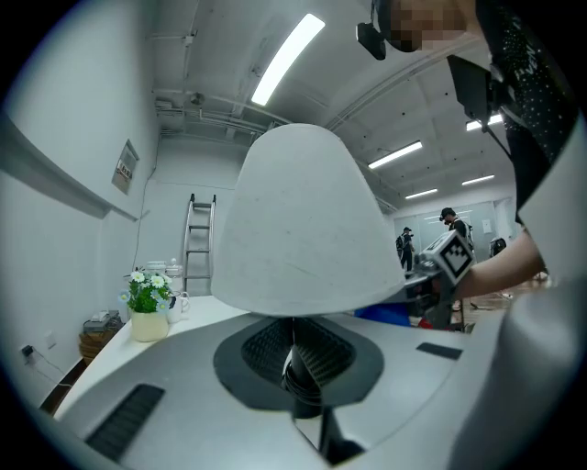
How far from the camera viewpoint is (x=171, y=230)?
5.735ft

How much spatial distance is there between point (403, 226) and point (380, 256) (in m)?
7.11

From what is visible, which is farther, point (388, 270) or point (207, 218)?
point (207, 218)

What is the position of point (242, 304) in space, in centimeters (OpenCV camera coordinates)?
(-3.2, 4.3, 8.0)

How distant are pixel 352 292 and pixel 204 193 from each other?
103.78 inches

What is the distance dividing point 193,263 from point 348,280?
2.43 m

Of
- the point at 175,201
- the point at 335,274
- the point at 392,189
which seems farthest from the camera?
the point at 392,189

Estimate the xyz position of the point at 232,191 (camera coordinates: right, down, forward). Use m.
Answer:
(-1.101, -0.818, 2.331)

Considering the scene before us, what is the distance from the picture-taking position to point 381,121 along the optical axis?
222.9 cm

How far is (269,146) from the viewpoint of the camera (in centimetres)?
11.8

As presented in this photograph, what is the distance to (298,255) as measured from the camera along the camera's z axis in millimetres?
81

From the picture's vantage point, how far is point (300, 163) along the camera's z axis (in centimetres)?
10.3

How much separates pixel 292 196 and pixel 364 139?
4.02 metres

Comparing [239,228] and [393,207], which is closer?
[239,228]

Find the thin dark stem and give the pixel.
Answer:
(302, 374)

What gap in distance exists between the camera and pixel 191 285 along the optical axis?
72.15 inches

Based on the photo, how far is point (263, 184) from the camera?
104mm

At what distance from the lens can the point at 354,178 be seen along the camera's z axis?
0.11 meters
